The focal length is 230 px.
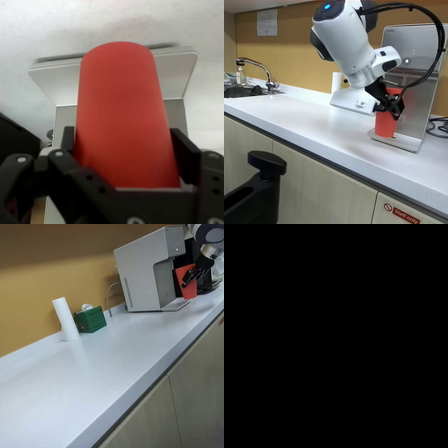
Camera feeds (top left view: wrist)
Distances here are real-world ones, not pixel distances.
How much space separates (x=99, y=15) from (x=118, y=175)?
15.1 cm

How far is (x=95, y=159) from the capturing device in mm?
137

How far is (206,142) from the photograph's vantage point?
0.584 meters

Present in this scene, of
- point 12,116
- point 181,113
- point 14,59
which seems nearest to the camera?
point 14,59

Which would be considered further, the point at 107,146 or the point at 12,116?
the point at 12,116

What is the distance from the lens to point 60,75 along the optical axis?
0.265 metres

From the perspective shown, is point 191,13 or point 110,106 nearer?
point 110,106

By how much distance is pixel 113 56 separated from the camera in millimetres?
174

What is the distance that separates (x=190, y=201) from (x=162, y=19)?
175mm

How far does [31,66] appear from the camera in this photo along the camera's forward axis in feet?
0.847

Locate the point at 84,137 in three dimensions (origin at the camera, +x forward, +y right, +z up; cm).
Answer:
(14.9, -1.8, -1.7)

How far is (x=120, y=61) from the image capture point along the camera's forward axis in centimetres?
17.2

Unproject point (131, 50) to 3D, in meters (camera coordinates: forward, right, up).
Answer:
(0.179, 0.014, 0.048)

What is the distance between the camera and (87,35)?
23.8 cm

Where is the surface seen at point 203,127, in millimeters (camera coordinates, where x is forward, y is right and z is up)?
(494, 182, -33)

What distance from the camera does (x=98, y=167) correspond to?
134 mm

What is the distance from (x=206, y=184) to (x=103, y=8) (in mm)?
170

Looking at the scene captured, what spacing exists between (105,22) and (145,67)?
76mm

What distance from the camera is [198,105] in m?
0.396

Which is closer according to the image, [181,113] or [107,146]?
[107,146]

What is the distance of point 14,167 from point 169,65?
0.197m

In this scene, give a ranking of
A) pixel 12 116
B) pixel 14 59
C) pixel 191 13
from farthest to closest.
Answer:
pixel 12 116, pixel 14 59, pixel 191 13

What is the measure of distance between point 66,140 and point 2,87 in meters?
0.254
